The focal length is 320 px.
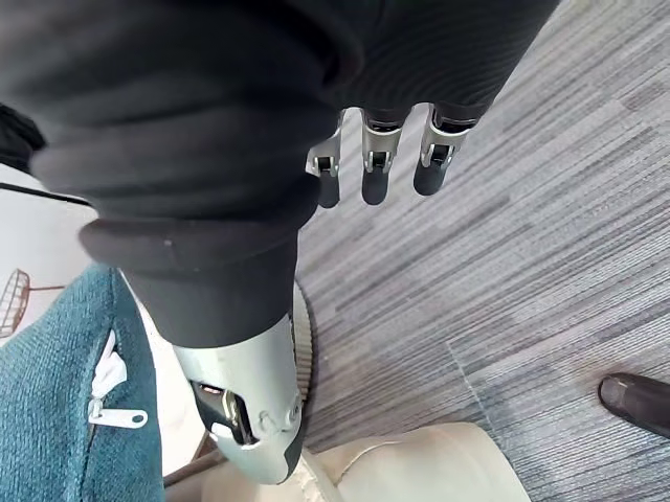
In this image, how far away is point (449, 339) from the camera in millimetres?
626

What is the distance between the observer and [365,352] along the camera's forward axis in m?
0.73

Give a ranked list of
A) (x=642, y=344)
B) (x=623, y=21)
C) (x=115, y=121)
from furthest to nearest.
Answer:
(x=623, y=21), (x=642, y=344), (x=115, y=121)

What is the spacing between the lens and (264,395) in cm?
7.1

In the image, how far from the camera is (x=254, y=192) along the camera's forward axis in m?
0.06

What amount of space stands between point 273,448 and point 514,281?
628 mm

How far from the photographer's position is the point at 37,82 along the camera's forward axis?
0.04m

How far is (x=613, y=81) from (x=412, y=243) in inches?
18.93

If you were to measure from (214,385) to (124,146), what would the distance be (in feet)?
0.16

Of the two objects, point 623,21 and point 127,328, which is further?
point 623,21

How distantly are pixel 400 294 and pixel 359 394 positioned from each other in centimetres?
24.4

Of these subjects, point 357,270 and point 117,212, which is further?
point 357,270

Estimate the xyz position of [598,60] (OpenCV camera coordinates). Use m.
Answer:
(0.539, -0.404, 0.615)

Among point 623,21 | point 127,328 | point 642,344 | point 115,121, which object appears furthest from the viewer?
point 623,21

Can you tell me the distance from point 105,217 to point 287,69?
40mm

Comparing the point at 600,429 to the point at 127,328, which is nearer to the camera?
the point at 127,328

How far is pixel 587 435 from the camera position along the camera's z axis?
47.7cm

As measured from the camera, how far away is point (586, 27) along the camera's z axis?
0.65 metres

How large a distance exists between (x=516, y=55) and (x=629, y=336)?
605 mm

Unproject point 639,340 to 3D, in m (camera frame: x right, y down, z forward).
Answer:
(0.472, 0.117, 0.471)

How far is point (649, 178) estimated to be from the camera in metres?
0.52

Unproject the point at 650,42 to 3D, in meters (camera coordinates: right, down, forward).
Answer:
(0.614, -0.419, 0.572)

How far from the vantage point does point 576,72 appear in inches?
24.85
